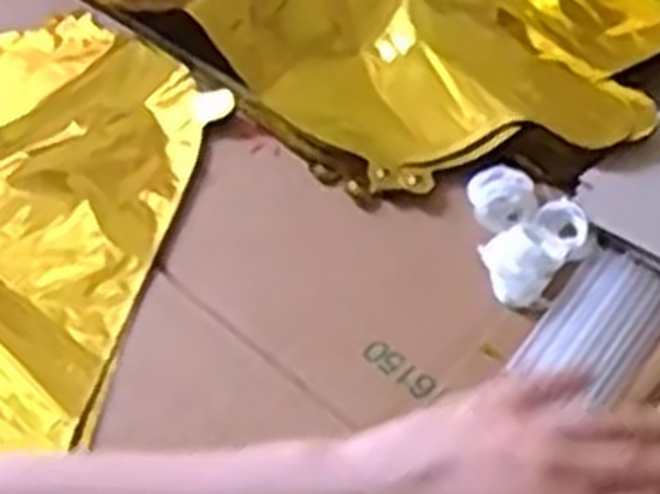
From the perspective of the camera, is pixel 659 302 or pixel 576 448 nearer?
pixel 576 448

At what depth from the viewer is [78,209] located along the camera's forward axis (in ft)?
1.866

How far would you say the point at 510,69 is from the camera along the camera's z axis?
2.052ft

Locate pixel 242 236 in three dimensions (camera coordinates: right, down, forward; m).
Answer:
(-0.041, -0.005, 0.568)

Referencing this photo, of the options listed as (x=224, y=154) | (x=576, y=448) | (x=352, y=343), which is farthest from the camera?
(x=224, y=154)

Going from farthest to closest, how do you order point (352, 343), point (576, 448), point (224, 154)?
point (224, 154)
point (352, 343)
point (576, 448)

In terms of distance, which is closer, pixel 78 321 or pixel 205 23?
pixel 78 321

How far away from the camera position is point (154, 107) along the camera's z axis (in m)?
0.607

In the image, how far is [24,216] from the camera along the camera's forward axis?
56.8 centimetres

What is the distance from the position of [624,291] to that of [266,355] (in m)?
0.163

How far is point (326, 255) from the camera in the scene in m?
0.564

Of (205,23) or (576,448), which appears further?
(205,23)

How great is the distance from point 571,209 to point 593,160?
29 mm

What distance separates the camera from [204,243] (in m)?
0.563

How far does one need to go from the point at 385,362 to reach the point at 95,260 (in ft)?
0.462

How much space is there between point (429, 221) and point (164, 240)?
0.126 meters

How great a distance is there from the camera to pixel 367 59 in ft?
2.055

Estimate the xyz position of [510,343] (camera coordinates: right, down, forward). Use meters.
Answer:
(0.079, 0.042, 0.536)

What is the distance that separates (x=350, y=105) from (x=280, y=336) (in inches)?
5.44

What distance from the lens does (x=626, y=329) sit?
536mm

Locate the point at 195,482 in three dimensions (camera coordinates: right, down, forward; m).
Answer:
(-0.043, 0.076, 0.390)

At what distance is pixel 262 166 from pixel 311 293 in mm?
82

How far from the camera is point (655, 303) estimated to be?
0.546 m
